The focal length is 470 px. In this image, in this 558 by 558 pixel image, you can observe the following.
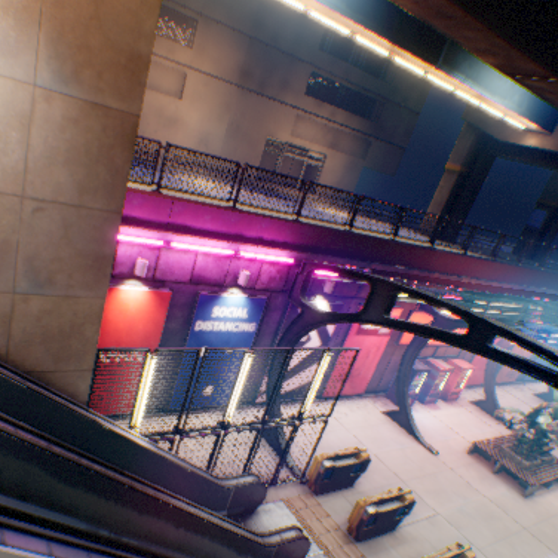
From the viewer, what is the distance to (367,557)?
12313 mm

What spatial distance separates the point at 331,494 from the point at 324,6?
1690 centimetres

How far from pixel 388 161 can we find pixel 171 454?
1606 inches

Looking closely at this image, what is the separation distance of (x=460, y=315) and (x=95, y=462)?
27.7ft

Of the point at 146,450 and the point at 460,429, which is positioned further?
the point at 460,429

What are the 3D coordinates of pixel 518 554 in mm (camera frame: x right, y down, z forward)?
(7525, 8763, 14660)

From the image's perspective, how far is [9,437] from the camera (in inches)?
213

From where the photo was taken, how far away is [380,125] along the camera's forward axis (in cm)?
4429

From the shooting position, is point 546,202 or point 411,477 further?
point 546,202

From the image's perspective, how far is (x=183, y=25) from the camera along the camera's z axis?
32.7 meters

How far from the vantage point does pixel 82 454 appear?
6499mm

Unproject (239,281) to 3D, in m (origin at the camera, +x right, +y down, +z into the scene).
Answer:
(-1.28, 0.17, 14.78)

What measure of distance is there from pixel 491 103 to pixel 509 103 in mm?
1258

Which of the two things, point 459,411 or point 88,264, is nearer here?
point 88,264

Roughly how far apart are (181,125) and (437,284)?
21886 millimetres

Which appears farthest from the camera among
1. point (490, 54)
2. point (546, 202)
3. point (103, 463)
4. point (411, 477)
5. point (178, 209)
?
point (546, 202)

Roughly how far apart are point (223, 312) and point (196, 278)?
5.25ft

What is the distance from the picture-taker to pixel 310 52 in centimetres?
3764

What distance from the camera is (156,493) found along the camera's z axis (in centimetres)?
757

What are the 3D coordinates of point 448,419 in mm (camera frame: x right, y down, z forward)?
(7968, 6808, 22668)

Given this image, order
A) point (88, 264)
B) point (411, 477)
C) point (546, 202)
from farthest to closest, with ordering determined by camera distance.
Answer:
point (546, 202), point (411, 477), point (88, 264)

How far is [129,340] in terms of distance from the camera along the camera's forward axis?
44.3 feet

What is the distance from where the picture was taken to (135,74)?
7201 millimetres
